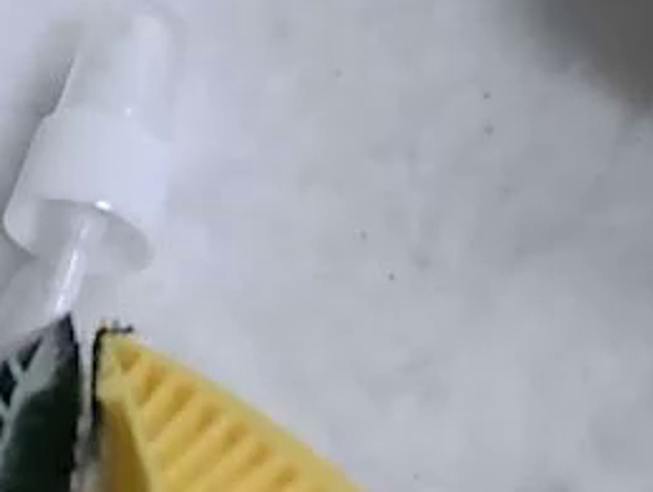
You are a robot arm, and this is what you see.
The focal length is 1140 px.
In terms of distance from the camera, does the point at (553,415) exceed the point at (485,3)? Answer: No.
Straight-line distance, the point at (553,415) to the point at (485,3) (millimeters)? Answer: 73 mm.
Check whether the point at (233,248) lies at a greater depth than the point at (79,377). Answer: Yes.
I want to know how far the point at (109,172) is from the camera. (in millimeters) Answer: 161 mm.
